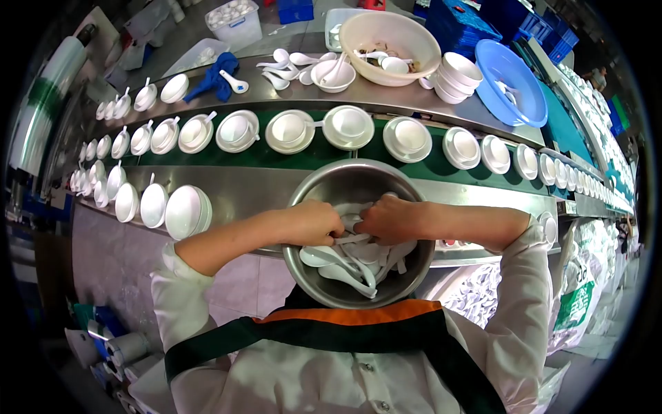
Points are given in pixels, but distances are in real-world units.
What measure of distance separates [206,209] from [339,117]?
1.197 feet

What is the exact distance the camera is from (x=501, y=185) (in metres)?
0.48

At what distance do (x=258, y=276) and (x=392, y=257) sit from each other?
115.5 cm

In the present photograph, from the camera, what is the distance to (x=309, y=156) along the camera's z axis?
1.817ft

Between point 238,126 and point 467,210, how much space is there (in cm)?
54.5

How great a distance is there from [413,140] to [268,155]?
374 millimetres

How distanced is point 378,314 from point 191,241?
27.4cm

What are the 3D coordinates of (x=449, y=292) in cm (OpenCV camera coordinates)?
(38.0, 30.7, 54.3)

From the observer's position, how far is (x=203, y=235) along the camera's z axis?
0.25 metres

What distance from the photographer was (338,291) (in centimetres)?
35.0

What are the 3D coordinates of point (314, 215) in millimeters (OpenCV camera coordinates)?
(-19, 26, 285)

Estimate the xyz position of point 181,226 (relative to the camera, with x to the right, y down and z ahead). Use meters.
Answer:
(-0.321, 0.066, 0.376)

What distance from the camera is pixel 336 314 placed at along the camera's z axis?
25.4 centimetres

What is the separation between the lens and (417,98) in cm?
51.0

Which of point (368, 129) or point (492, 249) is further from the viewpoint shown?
point (368, 129)

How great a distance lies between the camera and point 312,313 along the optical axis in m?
0.25

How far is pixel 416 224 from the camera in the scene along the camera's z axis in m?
0.26

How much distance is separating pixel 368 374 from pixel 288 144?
449 millimetres

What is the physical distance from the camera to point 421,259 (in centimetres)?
33.0
